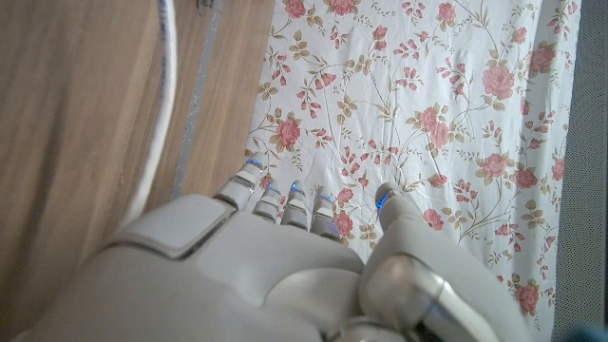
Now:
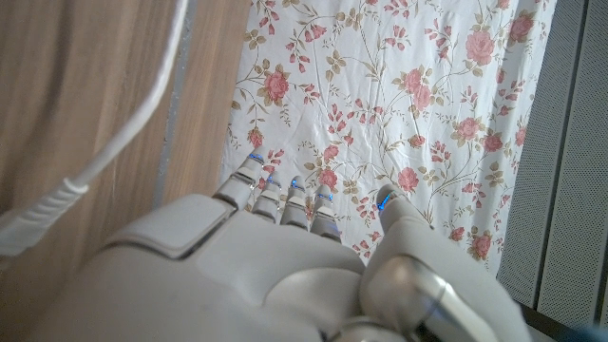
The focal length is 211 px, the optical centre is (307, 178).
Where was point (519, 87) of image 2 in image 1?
[548, 119]
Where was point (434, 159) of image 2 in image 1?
[459, 198]
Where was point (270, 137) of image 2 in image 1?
[282, 182]
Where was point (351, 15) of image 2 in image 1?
[361, 61]
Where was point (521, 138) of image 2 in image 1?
[559, 172]
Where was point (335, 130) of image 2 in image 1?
[349, 173]
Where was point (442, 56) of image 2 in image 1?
[457, 93]
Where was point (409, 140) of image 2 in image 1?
[430, 179]
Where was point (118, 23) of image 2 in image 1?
[116, 124]
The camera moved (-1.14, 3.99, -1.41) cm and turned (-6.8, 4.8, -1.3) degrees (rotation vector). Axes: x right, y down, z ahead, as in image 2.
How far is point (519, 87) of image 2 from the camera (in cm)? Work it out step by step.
Same point in image 1: (548, 119)
Lens distortion: small, but non-square pixels can throw off triangulation
Estimated depth ≈ 60.7 cm
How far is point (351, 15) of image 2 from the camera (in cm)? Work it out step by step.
Same point in image 1: (361, 61)
Lens distortion: small, but non-square pixels can throw off triangulation
Estimated depth ≈ 52.2 cm
